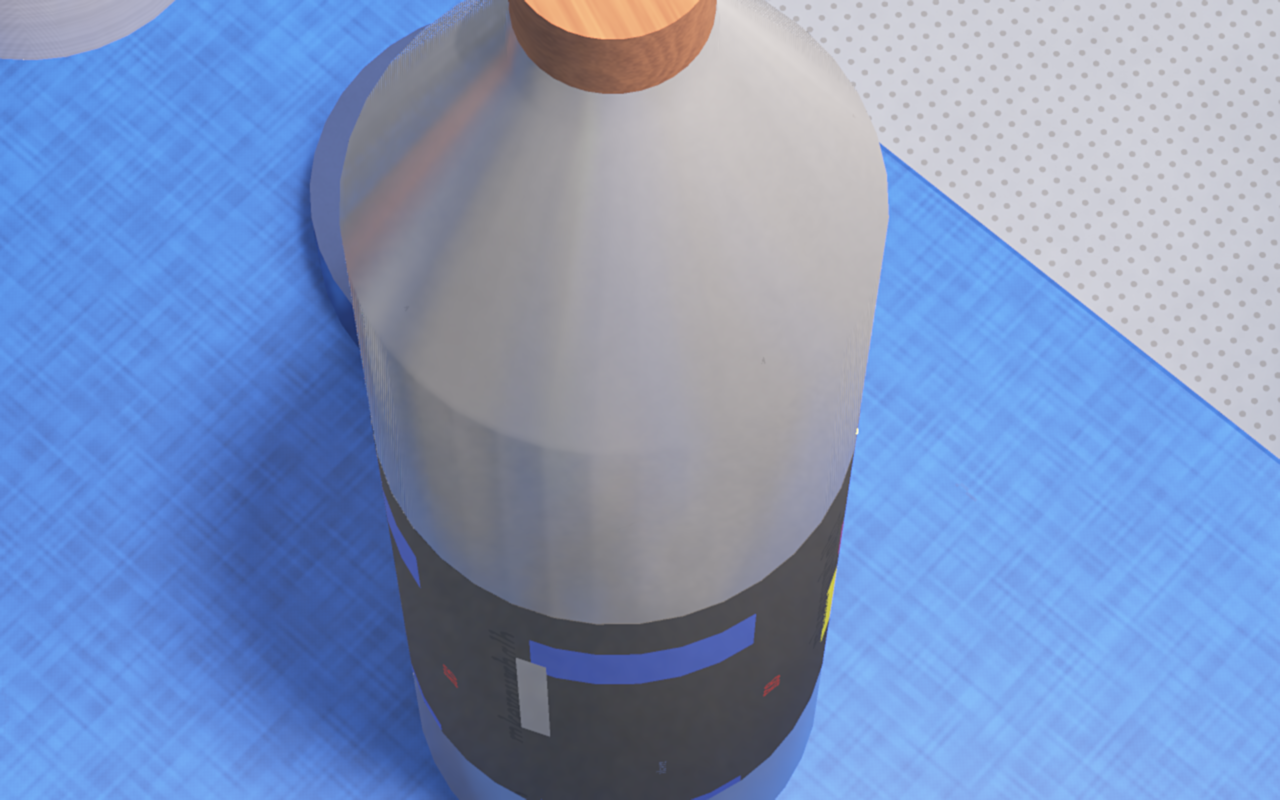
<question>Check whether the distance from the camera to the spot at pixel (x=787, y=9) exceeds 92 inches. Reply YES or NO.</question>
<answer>NO</answer>
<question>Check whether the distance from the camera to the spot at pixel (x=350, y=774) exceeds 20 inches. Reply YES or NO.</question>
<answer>YES</answer>
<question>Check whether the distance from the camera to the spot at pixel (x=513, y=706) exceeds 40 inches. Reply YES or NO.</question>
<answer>NO</answer>
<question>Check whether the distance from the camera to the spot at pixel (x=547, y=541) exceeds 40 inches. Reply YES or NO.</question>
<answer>NO</answer>
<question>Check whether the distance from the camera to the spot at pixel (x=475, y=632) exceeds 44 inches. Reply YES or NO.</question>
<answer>NO</answer>
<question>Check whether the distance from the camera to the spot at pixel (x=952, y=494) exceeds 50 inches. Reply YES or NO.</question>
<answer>NO</answer>
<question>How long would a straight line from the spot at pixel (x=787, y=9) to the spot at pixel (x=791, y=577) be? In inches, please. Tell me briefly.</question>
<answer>Best guess: 45.6 inches.</answer>
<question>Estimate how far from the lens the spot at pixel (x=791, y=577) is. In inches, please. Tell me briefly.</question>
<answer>The spot at pixel (x=791, y=577) sits about 25.4 inches away.</answer>
